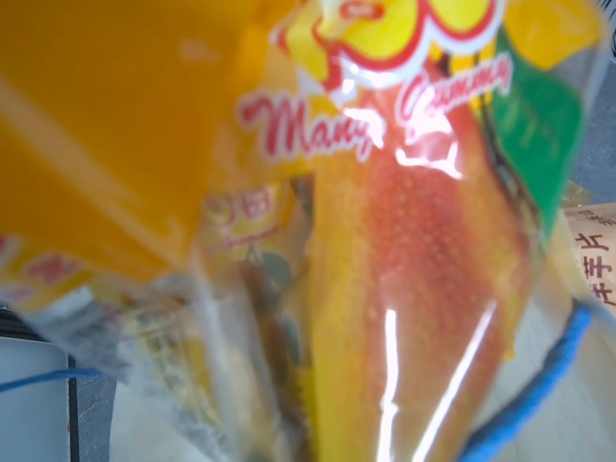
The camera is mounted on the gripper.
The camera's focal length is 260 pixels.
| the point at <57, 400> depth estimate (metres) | 0.458 |
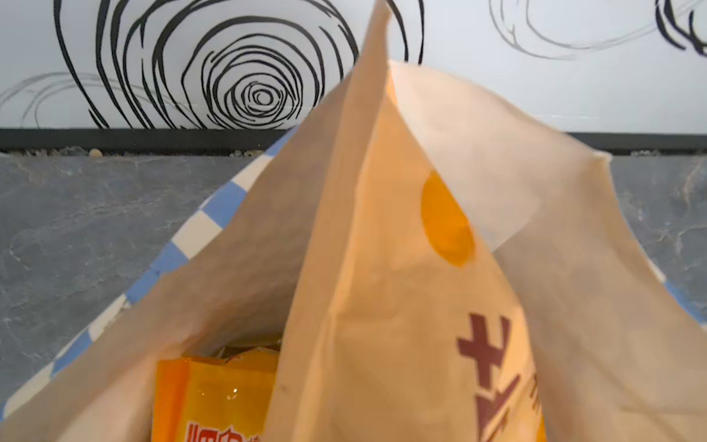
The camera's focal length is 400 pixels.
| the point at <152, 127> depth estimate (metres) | 0.393 |
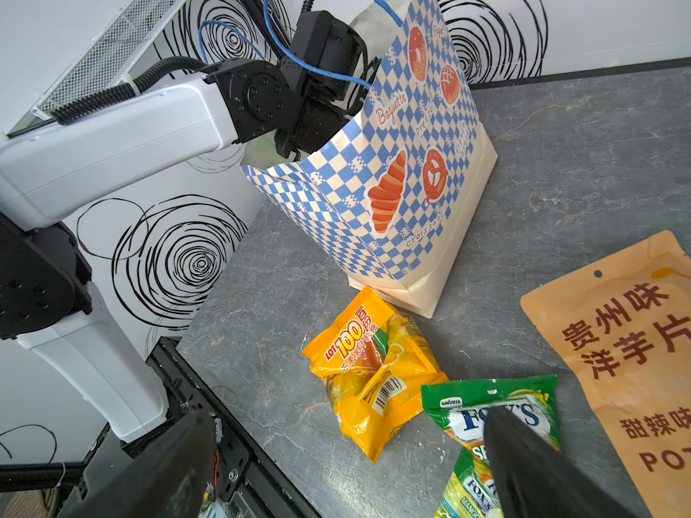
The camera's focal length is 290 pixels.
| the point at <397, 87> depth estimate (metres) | 0.259 |
